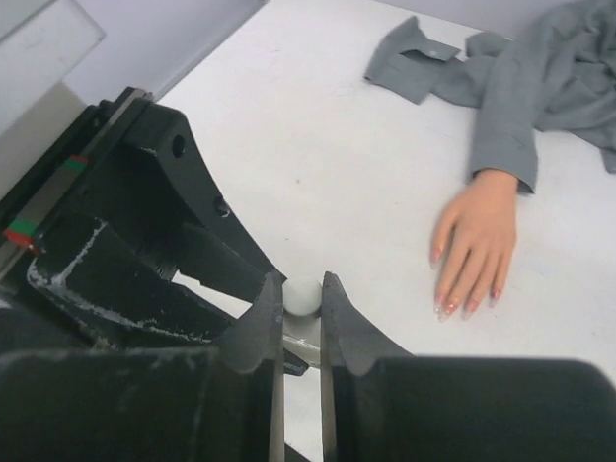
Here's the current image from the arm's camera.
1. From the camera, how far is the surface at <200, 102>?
The camera is 24 in from the surface at <200, 102>.
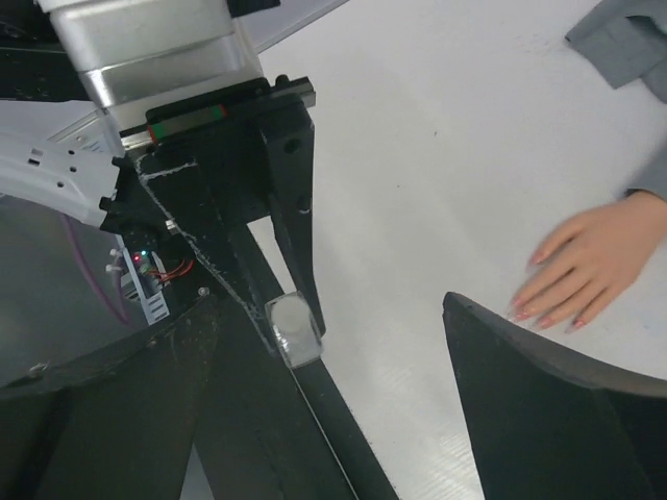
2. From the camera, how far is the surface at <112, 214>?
The camera is 16 in from the surface at <112, 214>.
